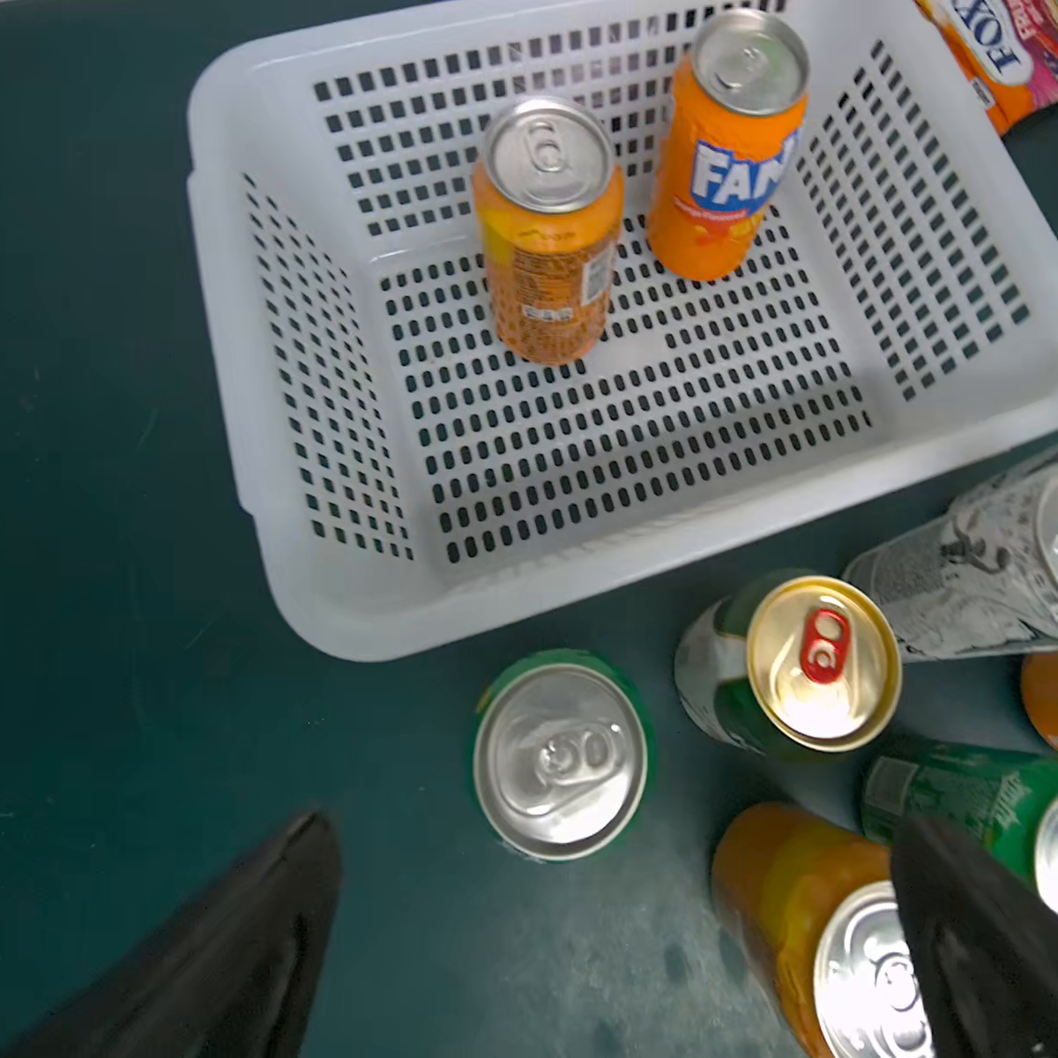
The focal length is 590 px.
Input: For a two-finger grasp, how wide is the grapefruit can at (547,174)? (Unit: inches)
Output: 2.3 inches
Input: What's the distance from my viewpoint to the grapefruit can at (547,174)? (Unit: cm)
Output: 24.0 centimetres
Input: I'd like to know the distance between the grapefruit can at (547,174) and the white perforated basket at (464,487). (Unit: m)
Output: 0.150 metres
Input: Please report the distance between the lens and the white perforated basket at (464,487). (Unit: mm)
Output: 319 millimetres
